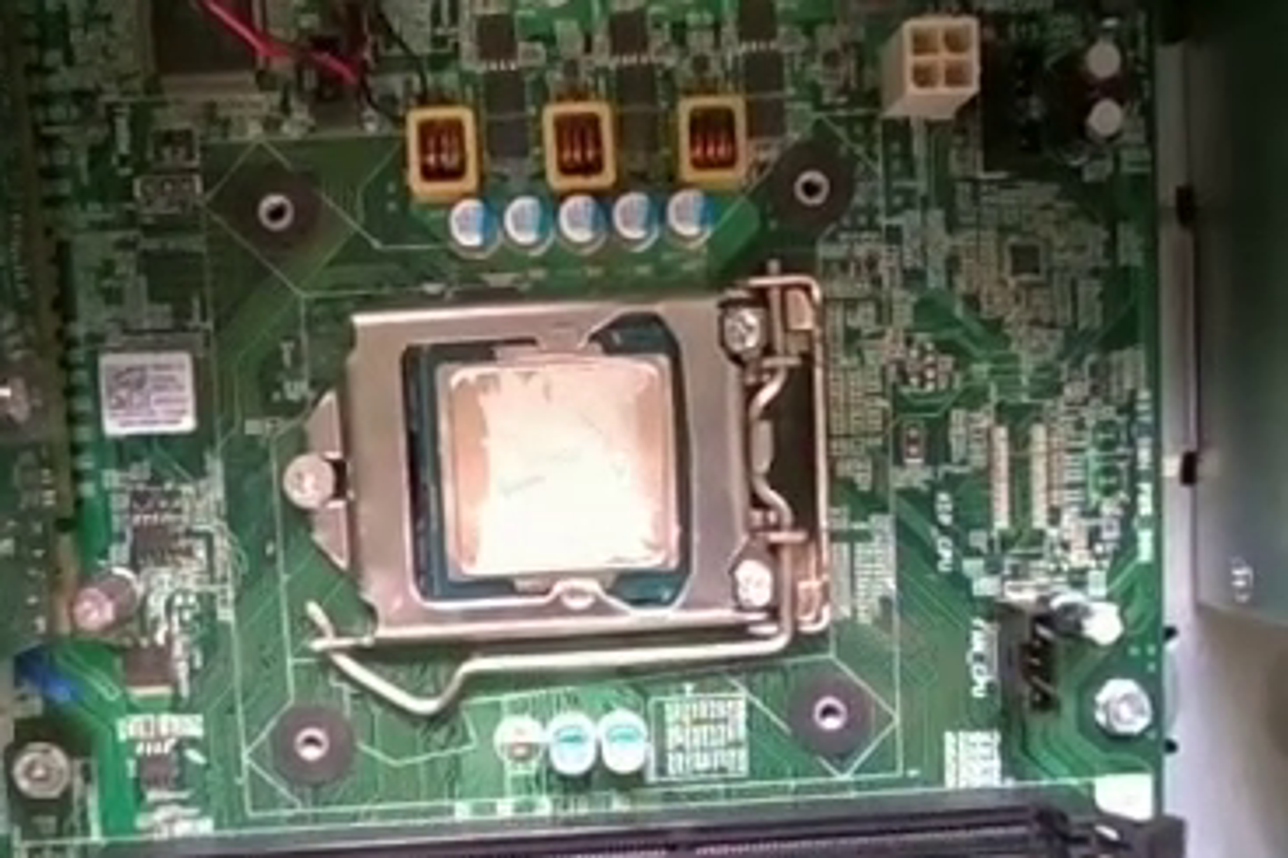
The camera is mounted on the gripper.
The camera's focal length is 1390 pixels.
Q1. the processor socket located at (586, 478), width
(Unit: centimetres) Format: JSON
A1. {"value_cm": 5.1}

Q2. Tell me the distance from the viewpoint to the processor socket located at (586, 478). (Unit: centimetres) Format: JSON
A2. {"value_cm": 19.3}

